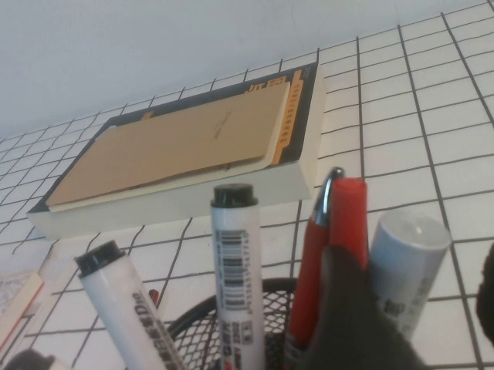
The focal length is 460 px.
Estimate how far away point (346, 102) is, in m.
0.46
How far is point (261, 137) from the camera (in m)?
0.37
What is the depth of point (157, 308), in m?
0.32
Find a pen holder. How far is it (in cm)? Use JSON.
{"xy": [279, 293], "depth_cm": 16.4}
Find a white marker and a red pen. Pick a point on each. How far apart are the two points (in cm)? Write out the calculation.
White marker: pixel (234, 206), depth ≈ 14.1 cm
Red pen: pixel (304, 315), depth ≈ 13.9 cm
Gap in the image plane ≈ 3.9 cm
Depth gap = 14.1 - 13.9 = 0.2 cm
Total distance = √(gap in the image plane² + depth gap²) = √(3.9² + 0.2²) = 3.9 cm
